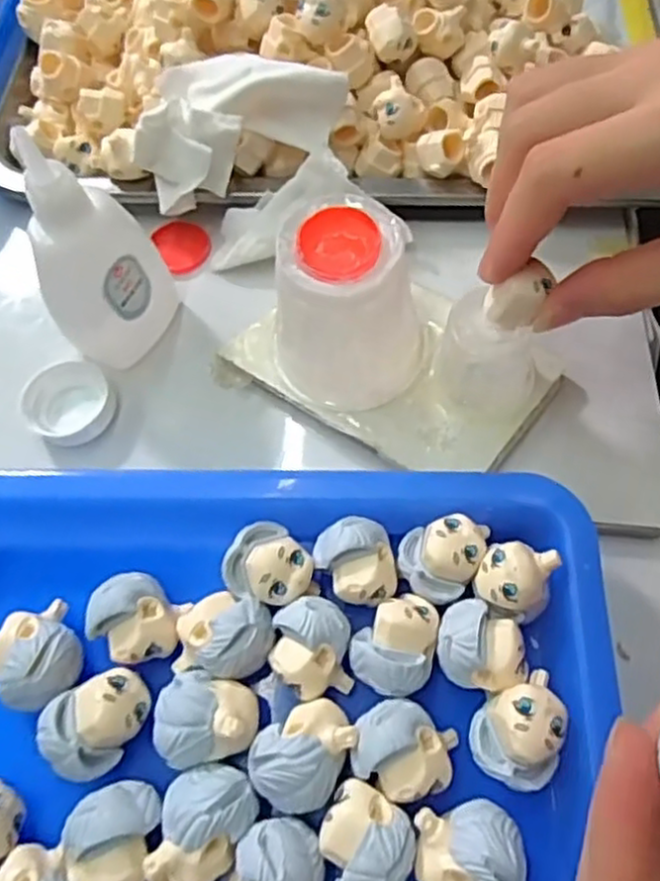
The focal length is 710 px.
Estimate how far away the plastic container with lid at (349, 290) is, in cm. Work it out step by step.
Opposite edges: (349, 194), (349, 412)
Real size ≈ 7.5 cm
Size in pixels = 412 − 194 = 218 px
Depth = focal length × real size ÷ size in pixels = 710 × 7.5 ÷ 218 = 24.4 cm
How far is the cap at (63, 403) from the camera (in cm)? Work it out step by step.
Opposite edges: (20, 403), (118, 403)
Real size ≈ 3.6 cm
Size in pixels = 118 − 20 = 98 px
Depth = focal length × real size ÷ size in pixels = 710 × 3.6 ÷ 98 = 26.1 cm
